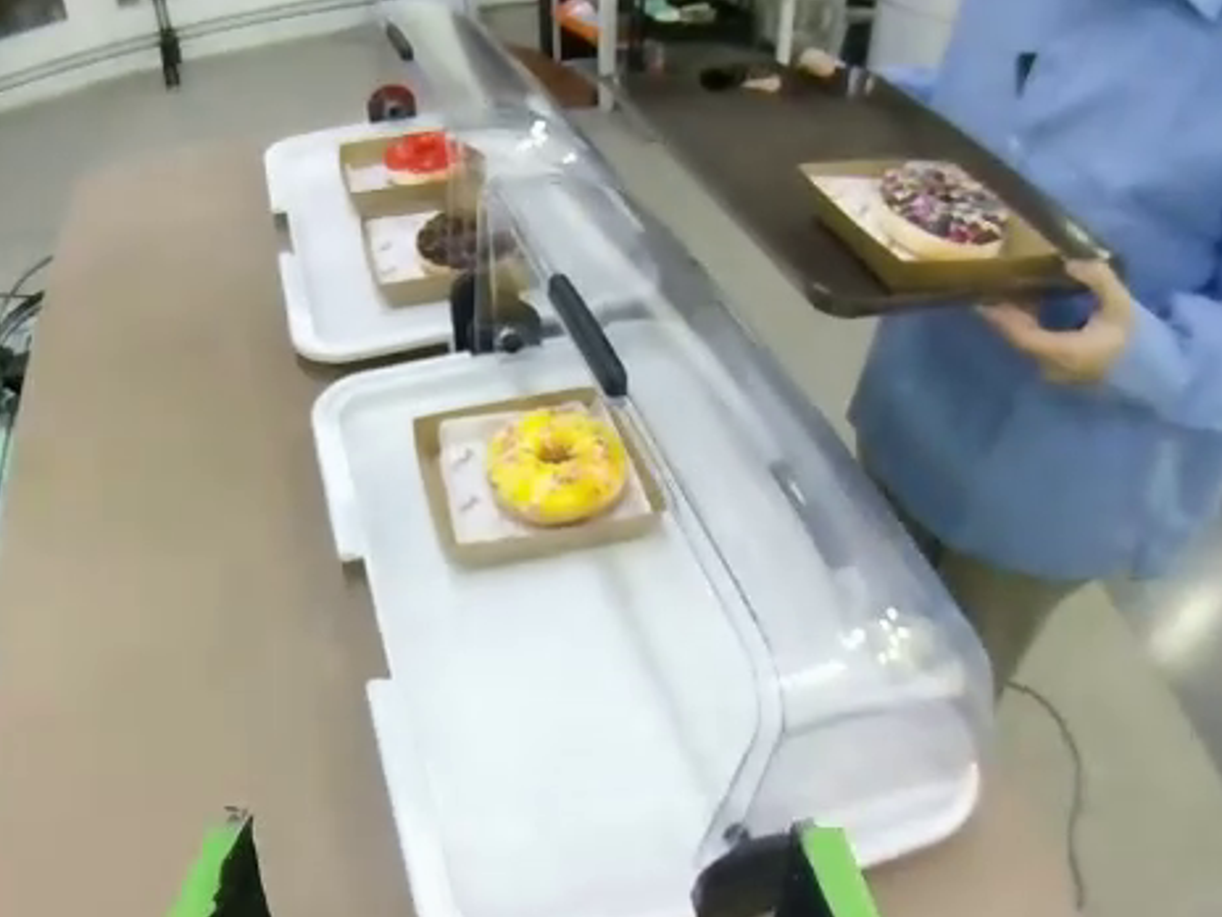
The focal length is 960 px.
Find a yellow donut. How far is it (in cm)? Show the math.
Position in the image: (557, 459)
Endpoints: (488, 467), (625, 467)
Apparent size = 625 - 488 = 137 px
True size ~ 9.1 cm
Distance = focal length * true size / apparent size = 960 * 9.1 / 137 = 63.8 cm
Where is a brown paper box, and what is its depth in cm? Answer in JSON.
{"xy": [601, 530], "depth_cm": 60.5}
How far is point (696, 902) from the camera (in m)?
0.428
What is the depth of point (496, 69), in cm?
75.8
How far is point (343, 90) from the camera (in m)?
3.228
